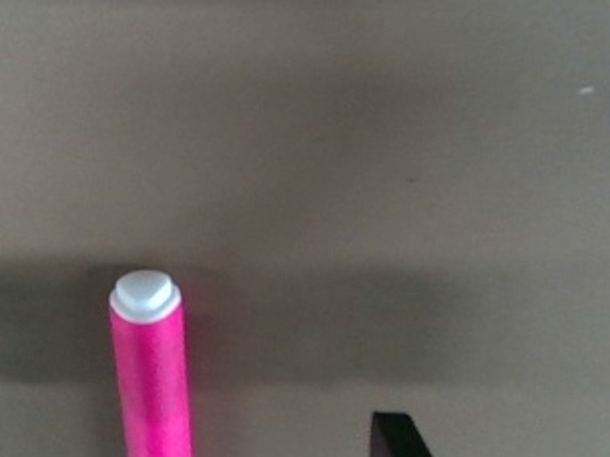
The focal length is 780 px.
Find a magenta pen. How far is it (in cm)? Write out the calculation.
Position in the image: (147, 323)
Edges: (127, 449), (191, 445)
Size in the image = √((191 - 127)² + (449 - 445)²) = 64 px
Physical size ≈ 1.5 cm
Depth = focal length · physical size / size in the image = 780 · 1.5 / 64 = 18.3 cm
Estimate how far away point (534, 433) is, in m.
0.19
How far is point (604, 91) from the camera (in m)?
0.16
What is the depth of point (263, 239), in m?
0.17
